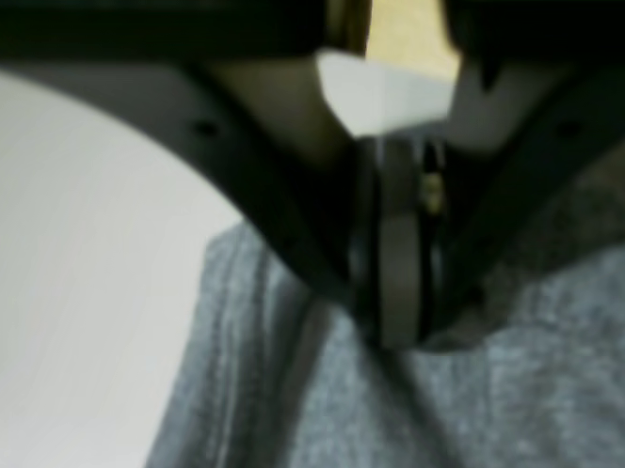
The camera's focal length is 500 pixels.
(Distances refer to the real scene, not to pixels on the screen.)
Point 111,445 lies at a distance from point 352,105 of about 92 millimeters.
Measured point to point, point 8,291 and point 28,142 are 42 millimeters apart.
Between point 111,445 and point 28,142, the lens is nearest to point 111,445.
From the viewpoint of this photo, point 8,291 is 120 millimeters away.
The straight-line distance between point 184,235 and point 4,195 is 45 millimeters.
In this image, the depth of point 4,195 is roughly 133 millimeters.
